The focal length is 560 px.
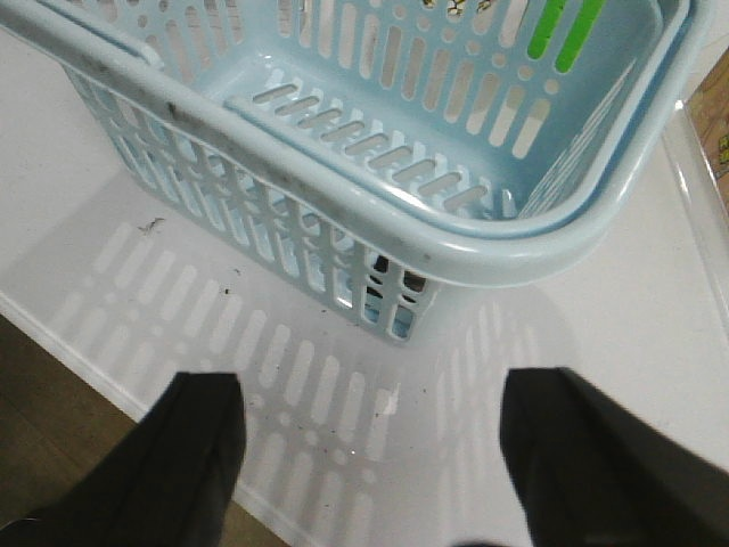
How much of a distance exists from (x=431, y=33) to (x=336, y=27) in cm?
8.0

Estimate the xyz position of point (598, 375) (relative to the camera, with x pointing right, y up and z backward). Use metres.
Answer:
(0.153, -0.074, -0.363)

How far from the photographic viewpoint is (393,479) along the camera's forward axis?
1.062 feet

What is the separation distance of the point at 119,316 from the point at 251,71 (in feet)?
0.737

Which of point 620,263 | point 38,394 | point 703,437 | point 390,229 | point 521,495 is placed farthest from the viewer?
point 38,394

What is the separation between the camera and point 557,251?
0.187 m

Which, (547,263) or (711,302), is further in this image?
(711,302)

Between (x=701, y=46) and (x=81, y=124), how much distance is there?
0.406 metres

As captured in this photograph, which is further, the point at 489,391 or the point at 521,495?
the point at 489,391

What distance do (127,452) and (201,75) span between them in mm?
389

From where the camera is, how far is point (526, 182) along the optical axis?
0.407 m

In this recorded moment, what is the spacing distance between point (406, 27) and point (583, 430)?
347 mm

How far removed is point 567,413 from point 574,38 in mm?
293

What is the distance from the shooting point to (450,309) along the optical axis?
277 mm

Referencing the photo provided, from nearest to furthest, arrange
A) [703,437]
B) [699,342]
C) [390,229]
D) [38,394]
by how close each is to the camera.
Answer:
[390,229]
[703,437]
[699,342]
[38,394]

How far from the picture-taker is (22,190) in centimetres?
39.8

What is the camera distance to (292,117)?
441 mm

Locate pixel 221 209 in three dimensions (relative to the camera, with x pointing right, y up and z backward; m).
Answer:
(-0.081, 0.030, -0.328)

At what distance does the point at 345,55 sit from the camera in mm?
443

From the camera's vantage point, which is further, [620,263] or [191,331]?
[620,263]

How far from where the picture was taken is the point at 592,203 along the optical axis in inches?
7.74

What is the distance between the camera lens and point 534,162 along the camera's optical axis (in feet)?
1.289

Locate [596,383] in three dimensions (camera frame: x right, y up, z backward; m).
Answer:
(0.150, -0.079, -0.360)
